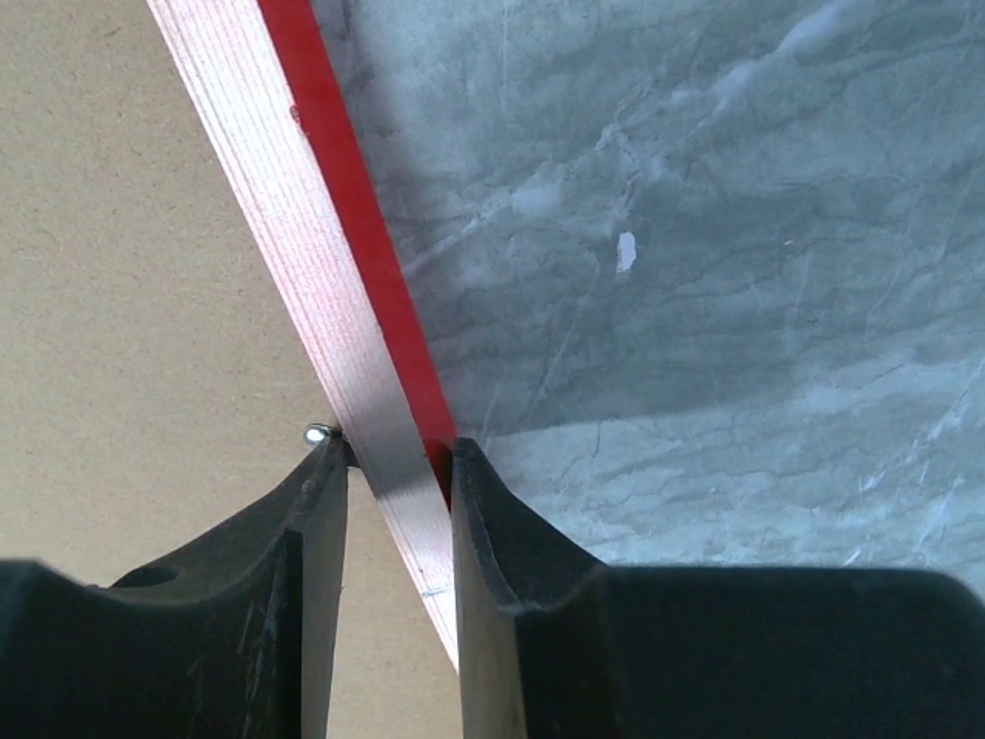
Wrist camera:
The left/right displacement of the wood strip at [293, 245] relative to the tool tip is 2.0 centimeters to the left.
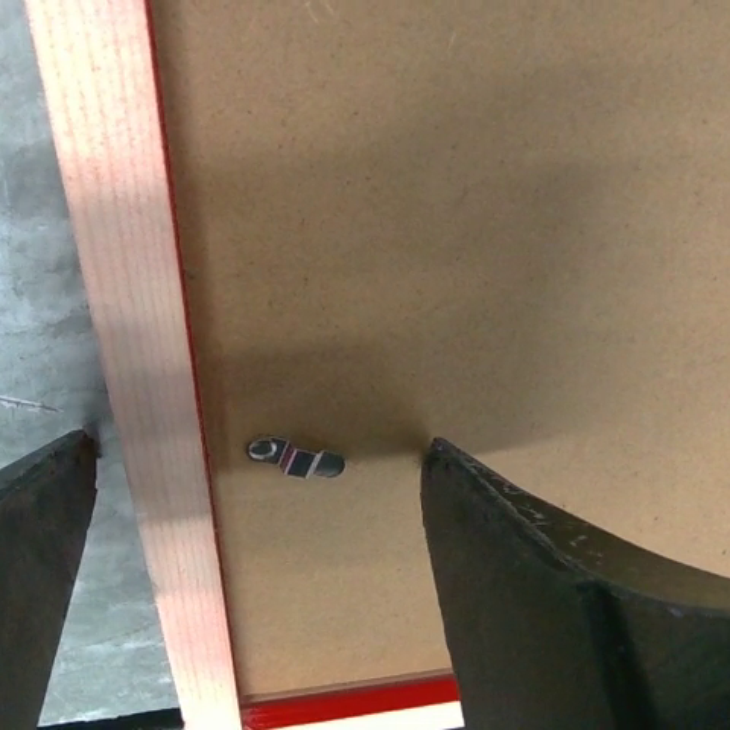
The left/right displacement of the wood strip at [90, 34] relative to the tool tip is 2.4 centimeters to the left.
